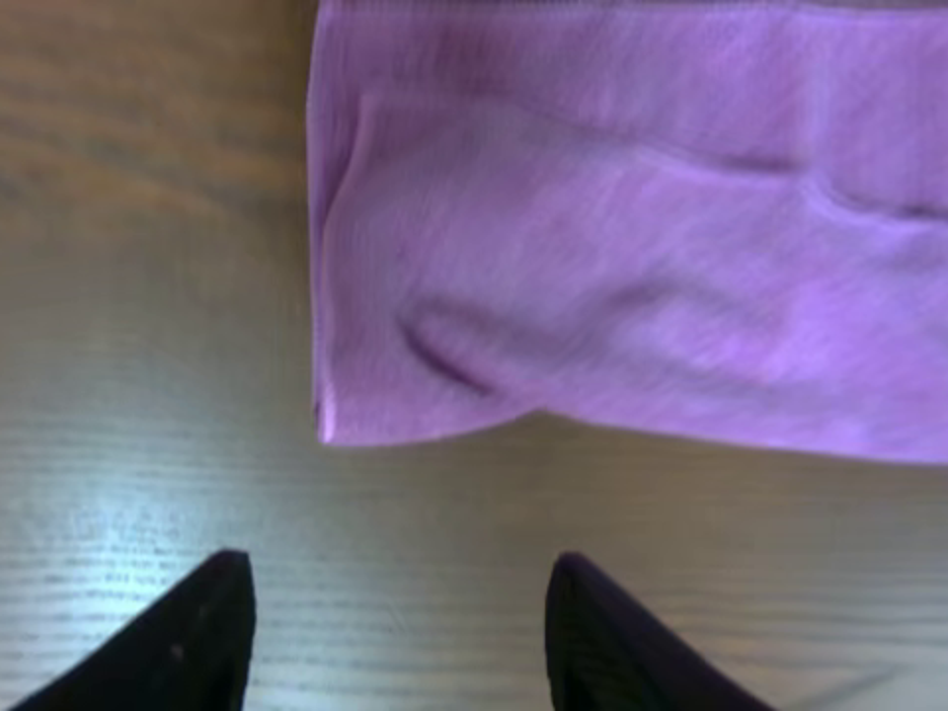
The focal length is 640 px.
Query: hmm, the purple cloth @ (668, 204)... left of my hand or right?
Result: Right.
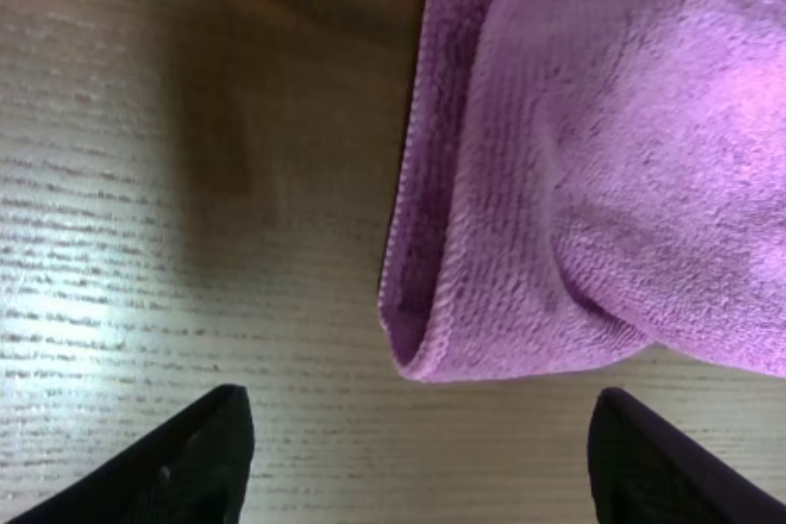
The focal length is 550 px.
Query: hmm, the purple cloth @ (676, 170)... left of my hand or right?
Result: Right.
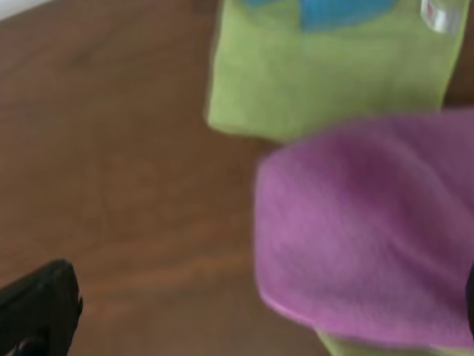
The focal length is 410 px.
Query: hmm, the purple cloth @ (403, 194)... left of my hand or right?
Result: Right.
